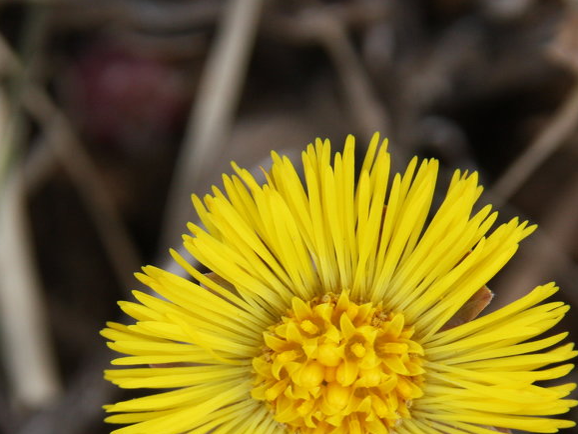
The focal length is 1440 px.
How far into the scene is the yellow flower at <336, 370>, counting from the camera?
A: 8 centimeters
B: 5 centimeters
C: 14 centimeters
A
